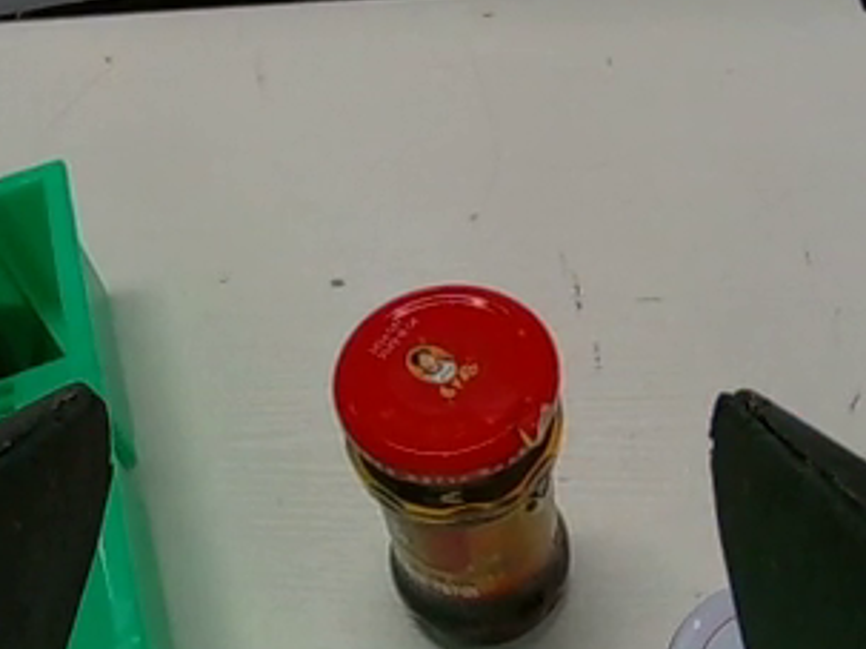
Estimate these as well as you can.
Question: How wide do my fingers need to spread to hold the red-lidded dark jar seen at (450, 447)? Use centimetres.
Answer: 5.8 centimetres

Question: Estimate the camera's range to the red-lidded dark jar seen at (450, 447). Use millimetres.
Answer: 310 millimetres

